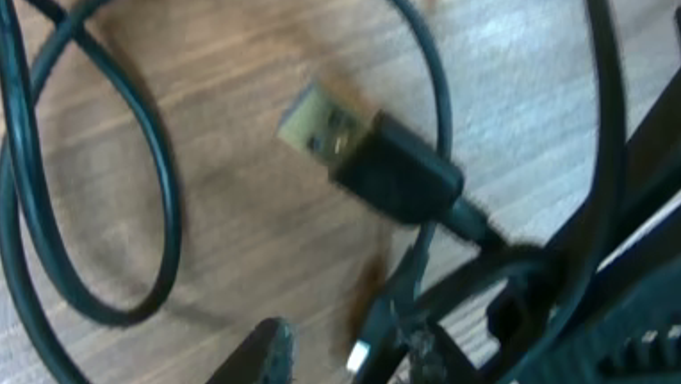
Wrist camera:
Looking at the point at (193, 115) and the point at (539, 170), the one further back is the point at (539, 170).
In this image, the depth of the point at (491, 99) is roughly 0.245 meters.
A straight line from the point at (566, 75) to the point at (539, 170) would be 0.047 meters long.
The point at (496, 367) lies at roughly 0.111 meters from the camera.
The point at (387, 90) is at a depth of 0.226 meters.
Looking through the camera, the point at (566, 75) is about 0.261 meters away.
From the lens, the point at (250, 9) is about 0.204 meters away.
